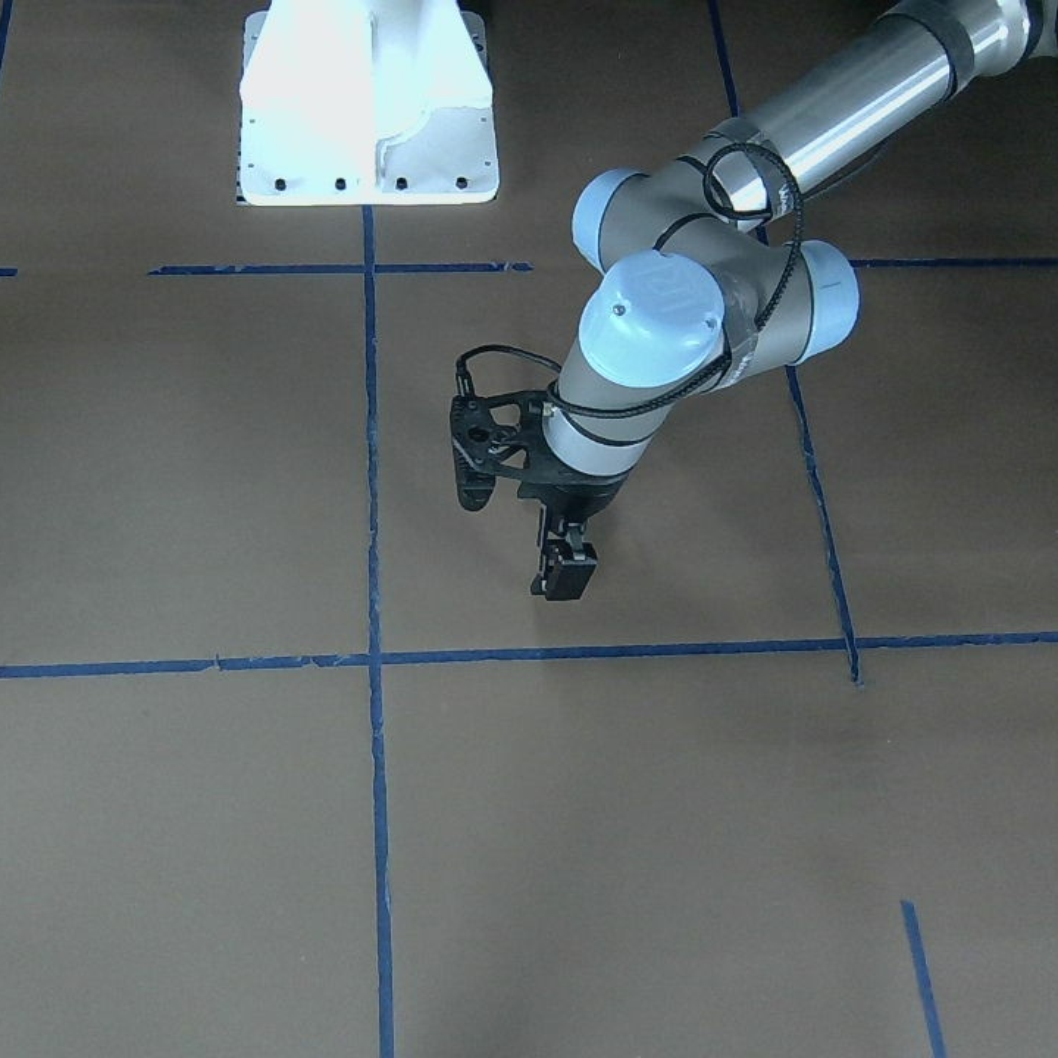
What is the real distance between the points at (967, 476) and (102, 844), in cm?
80.7
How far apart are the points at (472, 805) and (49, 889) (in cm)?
32.1
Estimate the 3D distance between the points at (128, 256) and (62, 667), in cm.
41.9
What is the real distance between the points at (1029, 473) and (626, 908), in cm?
55.1
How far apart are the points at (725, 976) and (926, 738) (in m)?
0.26
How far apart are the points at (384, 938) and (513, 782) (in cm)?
15.1
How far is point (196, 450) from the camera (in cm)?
91.1
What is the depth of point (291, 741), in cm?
80.8
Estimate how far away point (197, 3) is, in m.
1.13
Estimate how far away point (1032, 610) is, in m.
0.88
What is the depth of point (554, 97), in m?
1.10
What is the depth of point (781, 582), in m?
0.88
